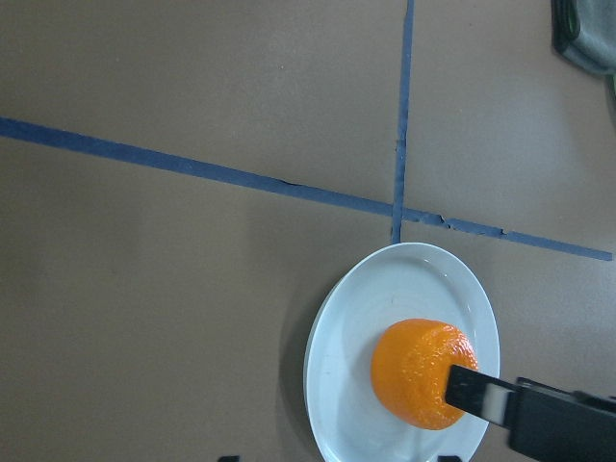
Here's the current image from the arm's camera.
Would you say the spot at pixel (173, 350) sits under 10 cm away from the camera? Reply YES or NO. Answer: NO
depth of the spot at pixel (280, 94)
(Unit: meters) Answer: 0.314
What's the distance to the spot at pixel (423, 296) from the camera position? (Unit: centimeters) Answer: 36.0
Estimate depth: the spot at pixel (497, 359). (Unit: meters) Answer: 0.395
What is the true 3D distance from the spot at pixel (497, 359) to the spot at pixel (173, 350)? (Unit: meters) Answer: 0.281
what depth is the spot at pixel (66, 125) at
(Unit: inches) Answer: 9.7
